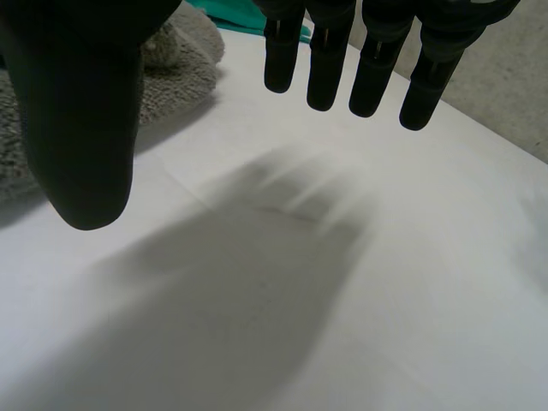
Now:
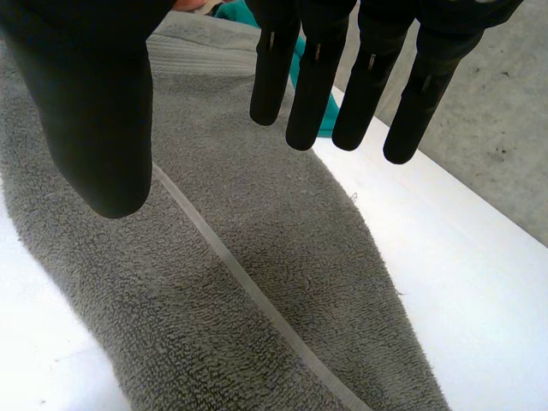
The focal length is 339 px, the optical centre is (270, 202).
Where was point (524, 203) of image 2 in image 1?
[518, 126]
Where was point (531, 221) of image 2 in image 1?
[528, 143]
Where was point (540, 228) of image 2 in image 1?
[538, 147]
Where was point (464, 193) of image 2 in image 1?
[462, 123]
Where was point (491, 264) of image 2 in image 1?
[506, 178]
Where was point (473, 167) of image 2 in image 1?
[462, 102]
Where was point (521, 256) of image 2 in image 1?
[530, 171]
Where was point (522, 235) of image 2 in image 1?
[524, 155]
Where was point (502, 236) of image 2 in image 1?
[507, 156]
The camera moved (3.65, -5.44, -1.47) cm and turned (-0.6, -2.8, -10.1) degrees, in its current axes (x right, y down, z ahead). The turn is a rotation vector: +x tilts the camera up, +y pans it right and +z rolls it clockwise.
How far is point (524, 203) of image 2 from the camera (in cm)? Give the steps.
Same point in image 1: (518, 126)
Lens distortion: small
Without the rotation = (518, 126) rotated by (0.6, 2.8, 10.1) degrees = (555, 167)
Disparity in y = 167 − 203 = -36 px
Pixels from centre = 167 − 202 = -35 px
Depth = (focal length × move down − pixels from centre × move ahead) / disparity = (339 × (-5.44) − (-35) × (-1.47)) / (-36) = (-1844.16 − 51.45) / (-36) = -1895.61 / (-36) = 52.7 cm
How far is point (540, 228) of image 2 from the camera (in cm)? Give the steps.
Same point in image 1: (538, 147)
Lens distortion: small
Without the rotation = (538, 147) rotated by (0.6, 2.8, 10.1) degrees = (572, 192)
Disparity in y = 192 − 228 = -36 px
Pixels from centre = 192 − 202 = -10 px
Depth = (focal length × move down − pixels from centre × move ahead) / disparity = (339 × (-5.44) − (-10) × (-1.47)) / (-36) = (-1844.16 − 14.7) / (-36) = -1858.86 / (-36) = 51.6 cm
